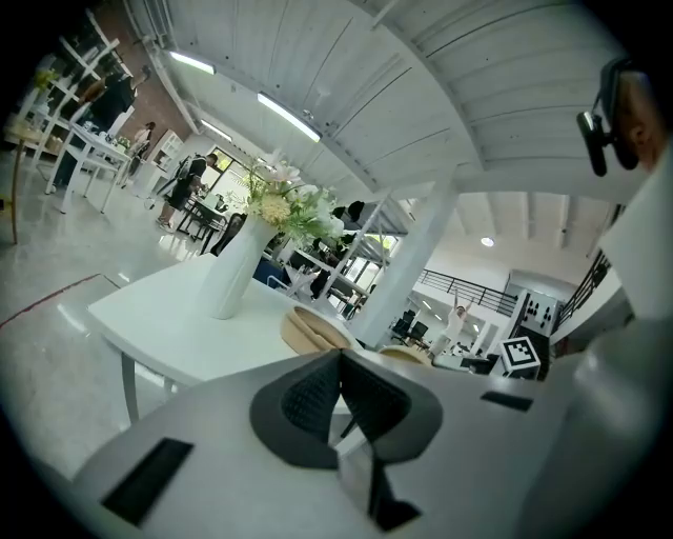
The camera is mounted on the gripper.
Depth of the spot at (345, 162) from the viewer? Measure in meters. Reply in plain English.
Answer: The depth is 2.45 meters.
Between the spot at (374, 138) and the spot at (249, 221), which is at greater depth? Reply in plain English.
Answer: Looks like the spot at (374, 138).
How far does the camera sit from the spot at (224, 372)? Measure in meters. Reply in plain English.
Answer: 0.19 meters.
please estimate depth for the spot at (223, 358)
Measure in meters. Reply in plain English.
Answer: The spot at (223, 358) sits about 0.21 meters away.
i need the depth for the spot at (363, 324)
Measure in meters. Reply in plain English.
Answer: The camera is 1.40 meters from the spot at (363, 324).
For this image, determine the depth of the spot at (323, 139). Measure in meters. Reply in plain English.
Answer: Its depth is about 2.20 meters.
Judging from the image, how far is the spot at (374, 138) from the spot at (363, 324)? Measure in meters. Reply in plain English.
Answer: That's roughly 2.42 meters.
